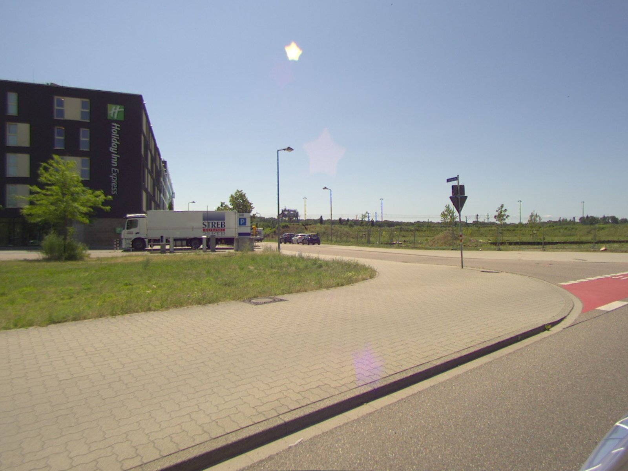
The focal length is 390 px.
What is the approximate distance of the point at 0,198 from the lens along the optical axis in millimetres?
38899

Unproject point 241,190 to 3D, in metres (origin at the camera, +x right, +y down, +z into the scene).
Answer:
(-7.67, -4.54, 41.32)

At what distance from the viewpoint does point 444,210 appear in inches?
2453

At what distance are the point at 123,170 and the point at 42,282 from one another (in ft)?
115

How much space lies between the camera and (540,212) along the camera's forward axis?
226ft

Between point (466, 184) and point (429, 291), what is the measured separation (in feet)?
29.5

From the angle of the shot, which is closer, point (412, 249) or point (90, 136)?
point (412, 249)

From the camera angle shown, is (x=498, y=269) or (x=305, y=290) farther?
(x=498, y=269)

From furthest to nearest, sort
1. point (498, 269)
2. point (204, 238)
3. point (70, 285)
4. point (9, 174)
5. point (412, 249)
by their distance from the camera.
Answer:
1. point (9, 174)
2. point (412, 249)
3. point (204, 238)
4. point (498, 269)
5. point (70, 285)

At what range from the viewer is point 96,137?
41.5 meters

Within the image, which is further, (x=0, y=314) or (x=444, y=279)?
(x=444, y=279)

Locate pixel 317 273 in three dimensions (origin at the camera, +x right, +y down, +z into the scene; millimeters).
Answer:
(124, 1210, 12940)

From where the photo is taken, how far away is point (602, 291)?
9.98 m

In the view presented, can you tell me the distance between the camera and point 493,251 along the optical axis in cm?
2977

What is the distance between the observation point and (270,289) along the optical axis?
343 inches

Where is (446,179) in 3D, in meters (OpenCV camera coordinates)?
(5.70, -2.31, 16.73)

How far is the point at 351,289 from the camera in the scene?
924 centimetres

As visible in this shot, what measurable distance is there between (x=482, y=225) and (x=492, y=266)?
16504 millimetres

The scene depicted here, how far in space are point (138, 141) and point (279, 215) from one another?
24.3m

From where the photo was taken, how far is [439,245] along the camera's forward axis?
33.9 m

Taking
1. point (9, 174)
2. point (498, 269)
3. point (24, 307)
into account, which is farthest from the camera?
point (9, 174)

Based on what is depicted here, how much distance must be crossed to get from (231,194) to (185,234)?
8634mm

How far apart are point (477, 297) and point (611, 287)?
198 inches
